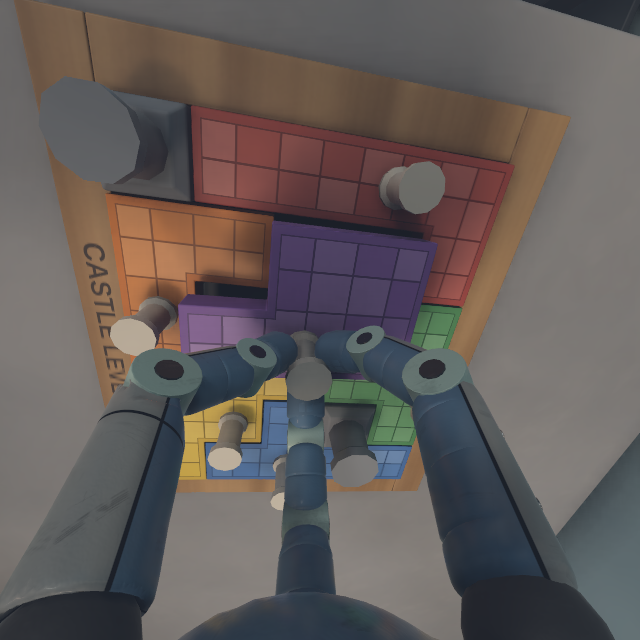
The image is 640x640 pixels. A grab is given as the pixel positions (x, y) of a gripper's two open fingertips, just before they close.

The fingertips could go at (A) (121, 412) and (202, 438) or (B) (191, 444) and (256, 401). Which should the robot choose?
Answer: B

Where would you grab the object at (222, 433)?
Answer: [[199, 425], [263, 434]]

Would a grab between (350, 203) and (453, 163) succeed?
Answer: Yes

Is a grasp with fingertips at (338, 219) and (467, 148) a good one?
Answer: Yes

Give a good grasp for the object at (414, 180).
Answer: [[397, 234], [407, 137]]

